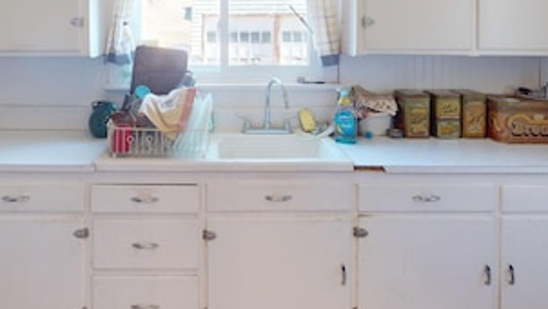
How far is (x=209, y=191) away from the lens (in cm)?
222

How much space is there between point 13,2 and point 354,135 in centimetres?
171

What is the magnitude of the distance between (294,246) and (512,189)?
914 millimetres

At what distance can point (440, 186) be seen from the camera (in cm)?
231

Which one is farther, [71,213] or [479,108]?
[479,108]

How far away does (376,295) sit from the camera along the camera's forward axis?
234 cm

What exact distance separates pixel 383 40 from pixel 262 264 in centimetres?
116

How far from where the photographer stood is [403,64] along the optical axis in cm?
289

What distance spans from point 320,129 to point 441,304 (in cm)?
95

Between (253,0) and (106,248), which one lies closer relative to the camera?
(106,248)

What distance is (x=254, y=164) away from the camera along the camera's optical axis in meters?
2.21

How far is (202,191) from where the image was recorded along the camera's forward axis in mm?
2215

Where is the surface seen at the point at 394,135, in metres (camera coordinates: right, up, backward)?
(0.59, 0.10, -2.79)

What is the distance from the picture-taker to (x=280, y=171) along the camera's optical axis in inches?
87.9

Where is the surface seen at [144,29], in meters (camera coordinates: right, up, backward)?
(-0.69, 0.66, -2.77)

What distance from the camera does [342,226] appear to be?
7.52 feet

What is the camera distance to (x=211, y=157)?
2351 millimetres

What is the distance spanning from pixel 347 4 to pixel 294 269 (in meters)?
1.31

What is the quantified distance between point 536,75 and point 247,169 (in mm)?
1728

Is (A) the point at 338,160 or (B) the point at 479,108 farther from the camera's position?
(B) the point at 479,108

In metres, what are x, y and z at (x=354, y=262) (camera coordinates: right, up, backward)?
(0.32, -0.43, -2.31)
